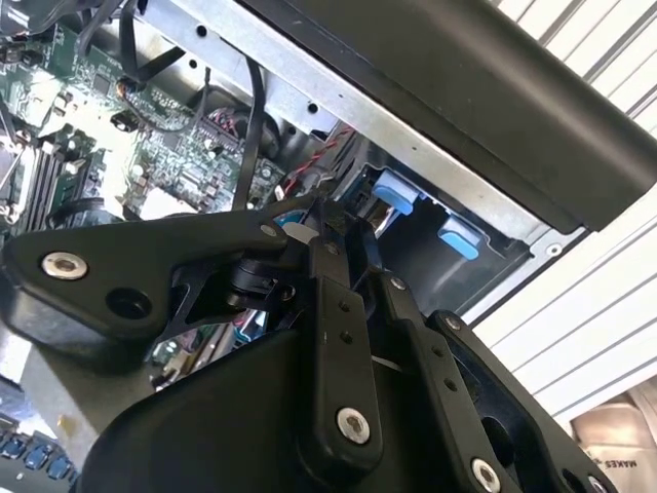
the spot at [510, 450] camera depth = 3.5 in
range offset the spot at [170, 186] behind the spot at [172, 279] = 9.4 in
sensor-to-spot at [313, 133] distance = 8.0 in
